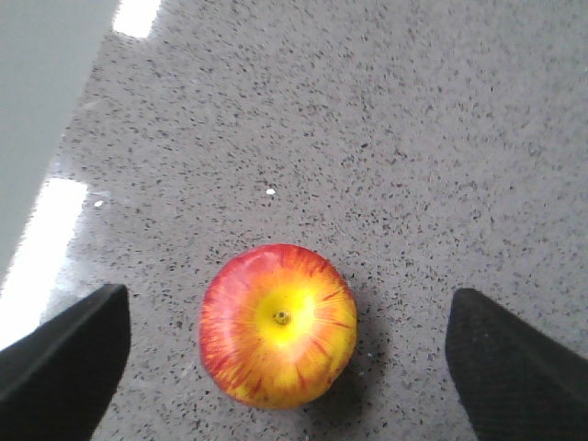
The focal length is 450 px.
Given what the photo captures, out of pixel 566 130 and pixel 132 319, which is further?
pixel 566 130

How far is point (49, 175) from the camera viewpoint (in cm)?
27.2

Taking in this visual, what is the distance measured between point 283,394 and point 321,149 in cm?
15.8

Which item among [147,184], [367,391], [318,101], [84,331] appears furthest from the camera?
[318,101]

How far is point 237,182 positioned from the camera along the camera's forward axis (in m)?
0.281

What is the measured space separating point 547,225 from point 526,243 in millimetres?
20

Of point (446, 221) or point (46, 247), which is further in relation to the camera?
point (446, 221)

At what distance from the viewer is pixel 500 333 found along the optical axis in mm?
90

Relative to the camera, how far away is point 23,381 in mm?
72

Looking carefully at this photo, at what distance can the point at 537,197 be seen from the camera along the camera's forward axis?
29.5 cm

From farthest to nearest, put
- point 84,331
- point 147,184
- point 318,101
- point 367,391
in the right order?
point 318,101, point 147,184, point 367,391, point 84,331

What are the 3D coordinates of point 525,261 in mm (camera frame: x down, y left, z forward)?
(33, -142, 279)

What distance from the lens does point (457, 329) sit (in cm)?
10.8

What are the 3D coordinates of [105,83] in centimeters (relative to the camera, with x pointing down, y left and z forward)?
(-8.0, 12.2, 29.6)

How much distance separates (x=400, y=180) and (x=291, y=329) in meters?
0.138

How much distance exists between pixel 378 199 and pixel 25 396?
23.6cm

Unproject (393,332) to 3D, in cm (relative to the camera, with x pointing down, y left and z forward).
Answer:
(7.1, -5.7, 25.8)

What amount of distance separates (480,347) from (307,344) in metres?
0.105

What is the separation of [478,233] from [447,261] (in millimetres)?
28

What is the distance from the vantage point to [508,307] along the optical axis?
268 mm

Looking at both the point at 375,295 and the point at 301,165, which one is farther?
the point at 301,165

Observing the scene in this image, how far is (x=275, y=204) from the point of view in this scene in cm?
27.8

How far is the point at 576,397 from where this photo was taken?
6.8cm
